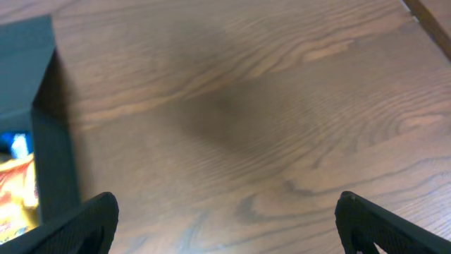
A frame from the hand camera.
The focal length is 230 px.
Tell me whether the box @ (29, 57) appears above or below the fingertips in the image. above
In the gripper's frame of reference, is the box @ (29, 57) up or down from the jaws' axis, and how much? 0.019 meters up
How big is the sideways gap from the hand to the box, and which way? 0.320 meters left
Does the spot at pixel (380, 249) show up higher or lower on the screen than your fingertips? lower
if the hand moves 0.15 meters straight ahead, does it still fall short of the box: yes
